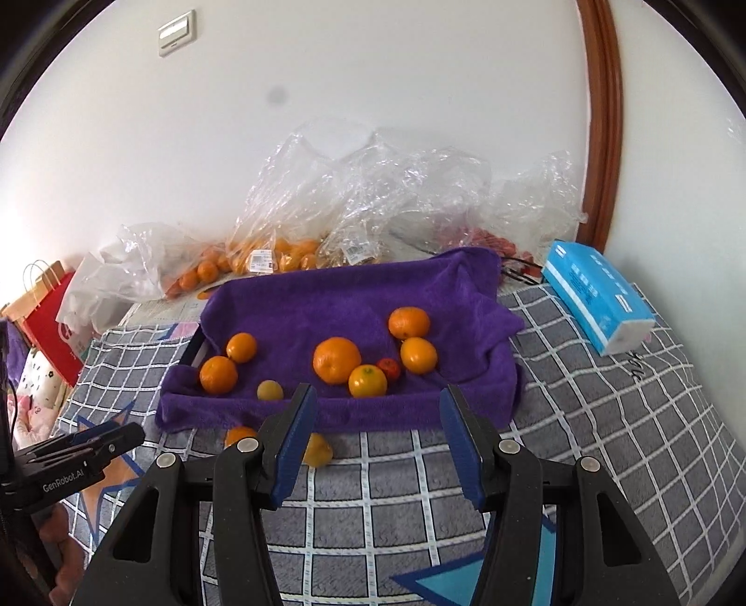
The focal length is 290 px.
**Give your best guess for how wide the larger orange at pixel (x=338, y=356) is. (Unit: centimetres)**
3.8 centimetres

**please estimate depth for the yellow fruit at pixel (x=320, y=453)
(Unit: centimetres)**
19.5 centimetres

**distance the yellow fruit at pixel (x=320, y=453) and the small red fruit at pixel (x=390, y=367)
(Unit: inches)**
3.8 inches

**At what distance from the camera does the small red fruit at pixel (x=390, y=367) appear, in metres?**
0.251 metres

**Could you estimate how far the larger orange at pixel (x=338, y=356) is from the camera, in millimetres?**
242 millimetres

